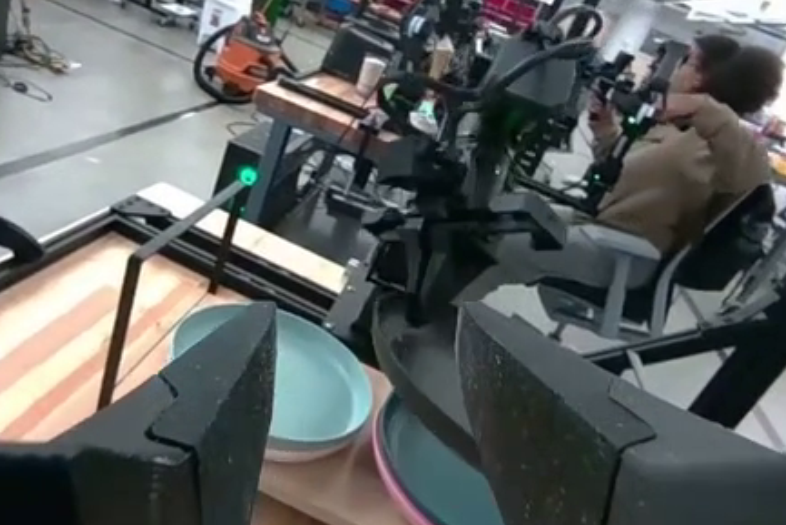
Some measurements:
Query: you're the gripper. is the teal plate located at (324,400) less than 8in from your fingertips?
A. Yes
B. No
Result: B. No
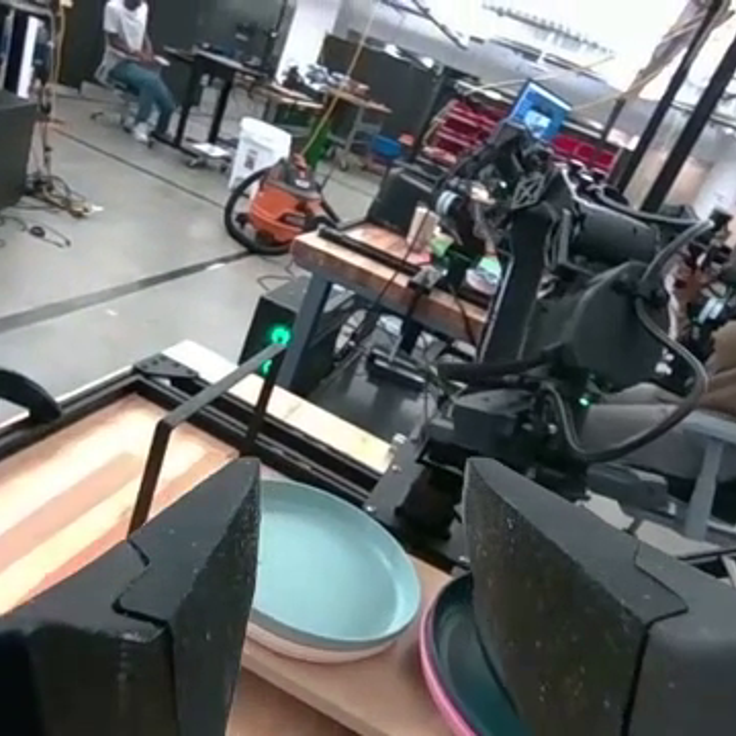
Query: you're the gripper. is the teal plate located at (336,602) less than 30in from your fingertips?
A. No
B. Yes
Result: B. Yes
